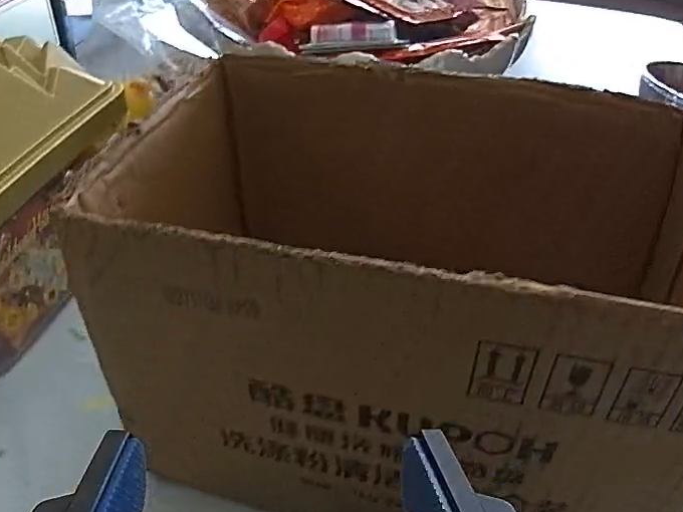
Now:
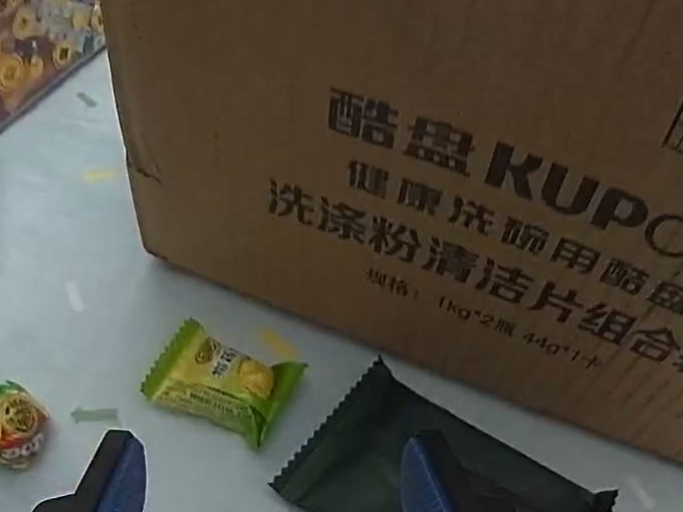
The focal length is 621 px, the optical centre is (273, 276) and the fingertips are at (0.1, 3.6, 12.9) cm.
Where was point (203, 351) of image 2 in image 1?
out of view
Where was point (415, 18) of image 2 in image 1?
[289, 340]
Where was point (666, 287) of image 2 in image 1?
[503, 471]
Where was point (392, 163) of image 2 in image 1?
[297, 417]
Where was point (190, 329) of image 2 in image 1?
out of view
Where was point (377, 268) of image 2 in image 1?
[305, 476]
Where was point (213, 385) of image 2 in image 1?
out of view
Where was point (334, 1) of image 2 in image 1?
[237, 331]
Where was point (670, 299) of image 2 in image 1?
[509, 477]
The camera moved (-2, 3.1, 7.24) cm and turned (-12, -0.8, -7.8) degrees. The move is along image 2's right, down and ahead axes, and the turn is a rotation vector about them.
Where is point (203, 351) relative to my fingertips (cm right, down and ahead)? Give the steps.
In image 1: out of view, so can't triangulate
Depth by eye: about 19.1 cm
Right of the camera = (x - centre x) * depth / focal length = (203 - 273) * 19.1 / 621 = -2.2 cm
Down from the camera = (y - centre y) * depth / focal length = (351 - 276) * 19.1 / 621 = 2.3 cm
From the fingertips = (right, down, depth) - fingertips = (-2.2, 2.3, 19.1) - (0.1, 3.6, 12.9) = (-2.3, -1.3, 6.2) cm
Between the fingers? no
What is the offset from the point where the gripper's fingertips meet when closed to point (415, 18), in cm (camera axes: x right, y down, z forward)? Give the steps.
In image 1: (289, 340)
Lens distortion: too large to triangulate
Depth by eye: about 11.0 cm
Right of the camera: about 2.7 cm
Down from the camera: about -5.0 cm
From the fingertips = (right, down, depth) - fingertips = (2.7, -5.0, 11.0) - (0.1, 3.6, 12.9) = (2.6, -8.6, -1.9) cm
Between the fingers? no
